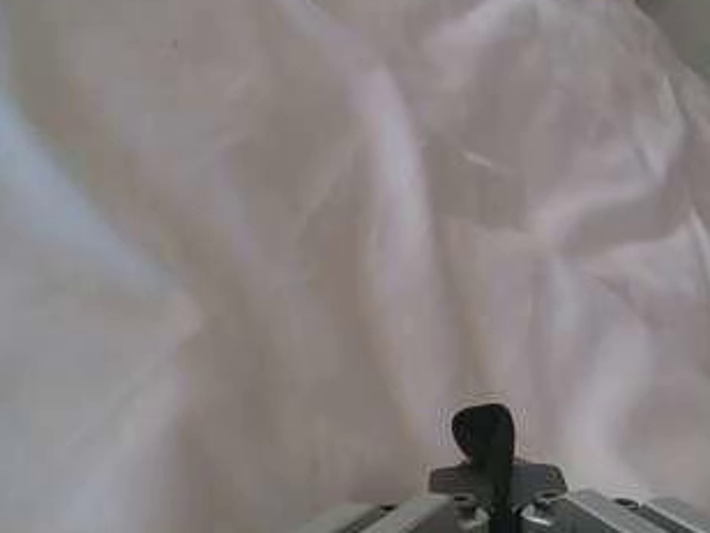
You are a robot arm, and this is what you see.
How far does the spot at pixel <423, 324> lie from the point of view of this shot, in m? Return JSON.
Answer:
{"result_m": 0.267}
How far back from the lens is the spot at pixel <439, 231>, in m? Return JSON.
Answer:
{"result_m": 0.307}
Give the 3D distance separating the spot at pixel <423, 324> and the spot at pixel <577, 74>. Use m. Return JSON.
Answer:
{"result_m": 0.424}
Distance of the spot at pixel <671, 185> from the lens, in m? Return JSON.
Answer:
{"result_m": 0.629}
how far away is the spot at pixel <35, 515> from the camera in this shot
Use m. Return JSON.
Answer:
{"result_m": 0.140}
